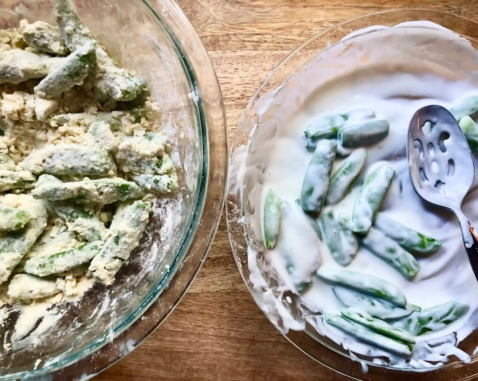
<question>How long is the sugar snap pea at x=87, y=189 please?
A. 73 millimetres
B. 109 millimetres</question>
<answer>A. 73 millimetres</answer>
